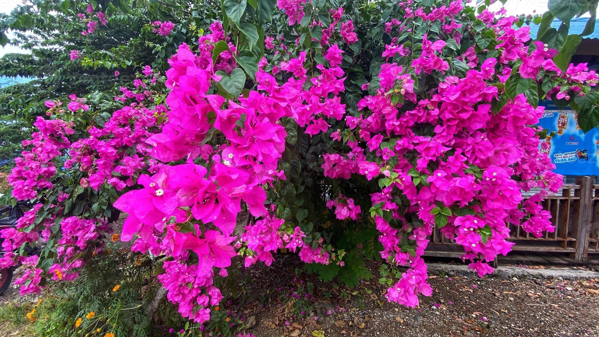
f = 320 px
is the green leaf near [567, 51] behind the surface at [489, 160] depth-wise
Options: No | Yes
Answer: No
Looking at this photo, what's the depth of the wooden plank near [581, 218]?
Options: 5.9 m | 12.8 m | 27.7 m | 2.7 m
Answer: 2.7 m
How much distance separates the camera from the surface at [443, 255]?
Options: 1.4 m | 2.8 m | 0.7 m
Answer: 2.8 m
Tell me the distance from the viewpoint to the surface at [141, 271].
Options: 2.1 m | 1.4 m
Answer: 2.1 m
